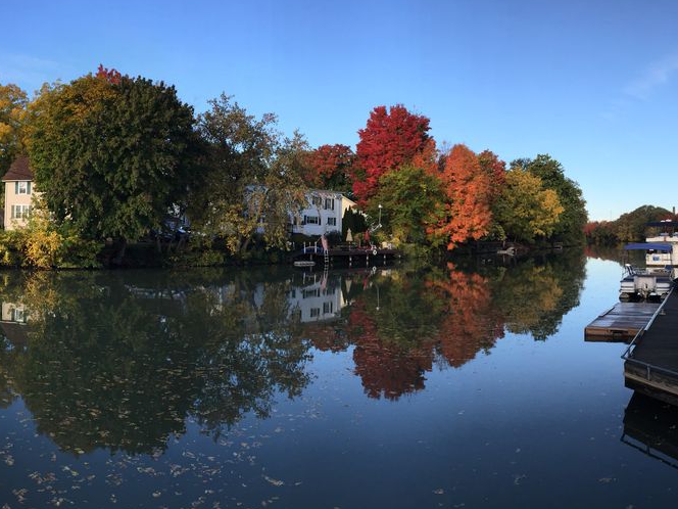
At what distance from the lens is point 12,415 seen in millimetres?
10833

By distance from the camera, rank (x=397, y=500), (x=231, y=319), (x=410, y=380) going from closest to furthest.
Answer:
(x=397, y=500) → (x=410, y=380) → (x=231, y=319)

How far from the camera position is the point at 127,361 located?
15288mm

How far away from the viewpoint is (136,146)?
4350 cm

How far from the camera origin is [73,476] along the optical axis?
322 inches

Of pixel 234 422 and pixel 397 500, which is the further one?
pixel 234 422

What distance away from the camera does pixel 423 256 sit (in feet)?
239

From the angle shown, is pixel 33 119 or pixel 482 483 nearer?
pixel 482 483

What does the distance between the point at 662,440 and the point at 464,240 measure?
6442 centimetres

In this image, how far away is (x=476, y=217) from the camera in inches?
2771

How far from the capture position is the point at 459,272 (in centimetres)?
5067

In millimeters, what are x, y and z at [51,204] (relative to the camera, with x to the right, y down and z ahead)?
(-20363, -3513, 44163)

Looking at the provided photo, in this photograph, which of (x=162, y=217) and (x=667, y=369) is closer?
(x=667, y=369)

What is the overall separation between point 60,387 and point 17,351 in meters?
4.38

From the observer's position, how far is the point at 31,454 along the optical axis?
8969 mm

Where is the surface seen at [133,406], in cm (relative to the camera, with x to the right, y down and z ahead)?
(-376, 277, 1146)

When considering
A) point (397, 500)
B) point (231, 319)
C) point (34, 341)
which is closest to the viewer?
point (397, 500)

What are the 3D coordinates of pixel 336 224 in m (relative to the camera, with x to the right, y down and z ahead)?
(-0.31, -3.69, 76.45)

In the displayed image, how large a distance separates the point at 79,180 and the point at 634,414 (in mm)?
39006

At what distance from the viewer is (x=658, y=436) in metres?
10.3

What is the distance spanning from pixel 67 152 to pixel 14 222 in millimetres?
18652

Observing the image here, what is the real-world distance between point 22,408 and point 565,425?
957 cm

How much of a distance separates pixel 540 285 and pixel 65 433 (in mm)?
33569
